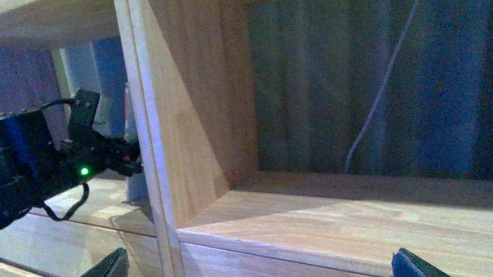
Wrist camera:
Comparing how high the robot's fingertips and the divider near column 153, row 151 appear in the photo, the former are lower.
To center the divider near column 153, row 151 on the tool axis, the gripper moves 110 mm to the left and 101 mm down.
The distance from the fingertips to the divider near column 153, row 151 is 347 mm.
